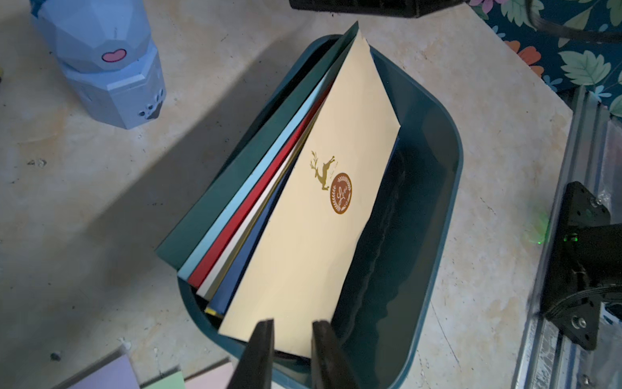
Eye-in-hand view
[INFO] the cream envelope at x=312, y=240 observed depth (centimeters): 18.1
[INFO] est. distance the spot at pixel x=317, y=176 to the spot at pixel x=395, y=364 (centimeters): 12.2
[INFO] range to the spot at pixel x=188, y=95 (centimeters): 23.7
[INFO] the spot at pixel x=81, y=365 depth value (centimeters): 16.8
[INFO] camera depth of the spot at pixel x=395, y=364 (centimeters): 17.6
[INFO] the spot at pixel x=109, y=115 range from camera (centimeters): 19.2
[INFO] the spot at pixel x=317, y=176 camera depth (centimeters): 18.1
